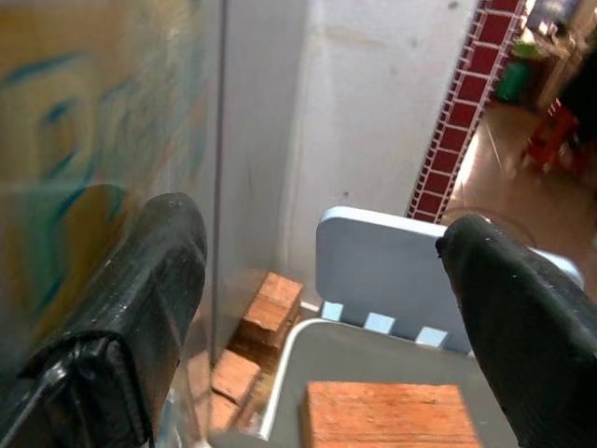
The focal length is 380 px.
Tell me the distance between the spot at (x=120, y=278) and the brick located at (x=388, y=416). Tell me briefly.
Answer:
Around 462 mm, point to point.
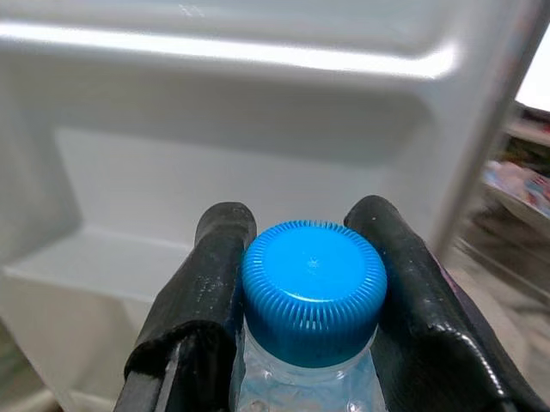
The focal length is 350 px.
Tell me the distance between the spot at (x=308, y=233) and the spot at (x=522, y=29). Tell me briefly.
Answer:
Around 181 mm, point to point.
